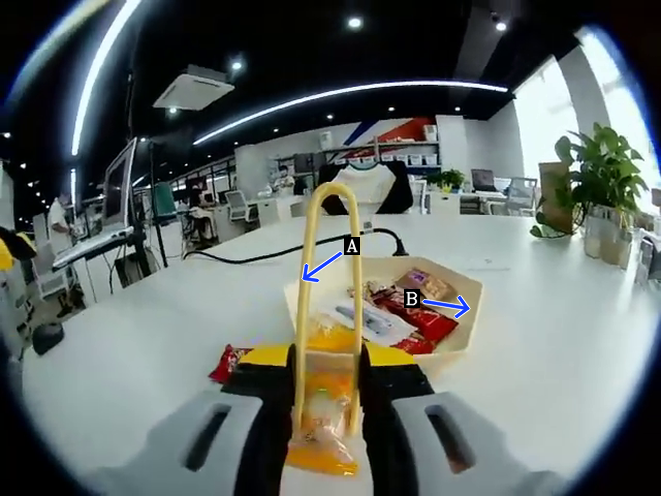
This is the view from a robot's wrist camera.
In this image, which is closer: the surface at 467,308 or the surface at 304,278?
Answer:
the surface at 304,278
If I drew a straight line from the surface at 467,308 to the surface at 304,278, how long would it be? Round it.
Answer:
7 inches
